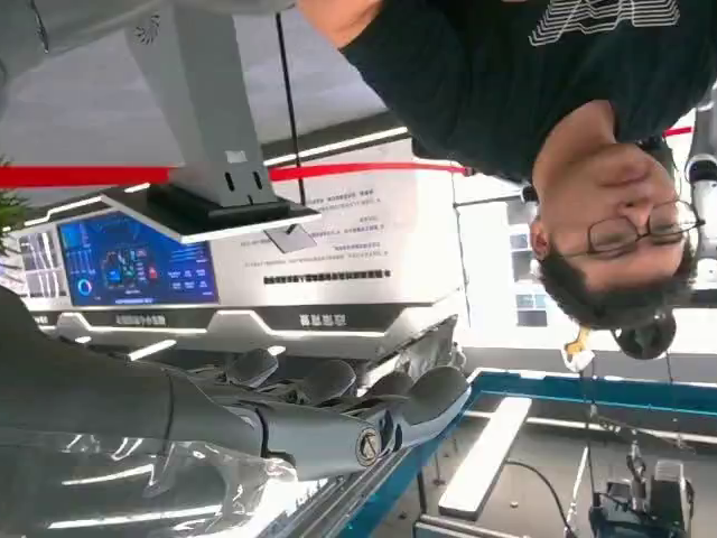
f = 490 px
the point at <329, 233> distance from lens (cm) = 622.5
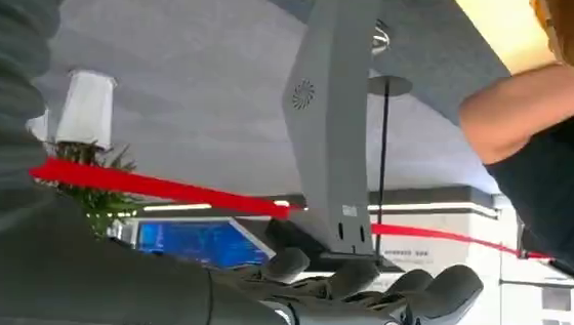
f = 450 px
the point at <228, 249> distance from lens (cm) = 785.0
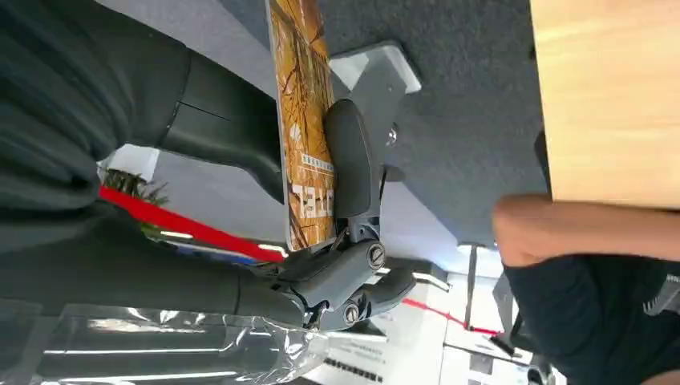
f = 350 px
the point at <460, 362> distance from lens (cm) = 550.0
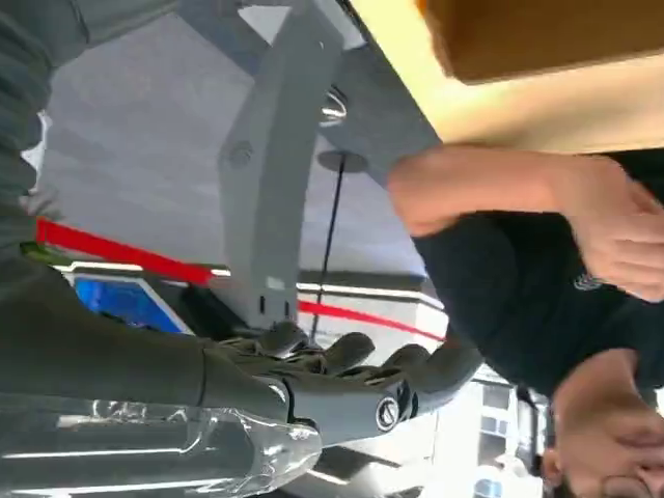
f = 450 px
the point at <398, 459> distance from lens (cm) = 531.7
